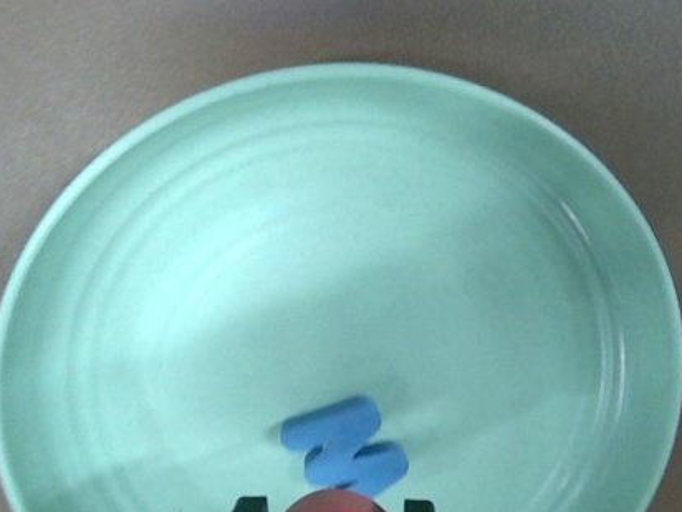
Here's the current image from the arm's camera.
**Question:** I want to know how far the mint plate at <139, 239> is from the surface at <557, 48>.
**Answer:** ~13.1 cm

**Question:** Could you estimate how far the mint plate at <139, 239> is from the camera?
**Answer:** ~18.5 cm

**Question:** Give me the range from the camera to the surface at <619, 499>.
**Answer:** ~19.8 cm

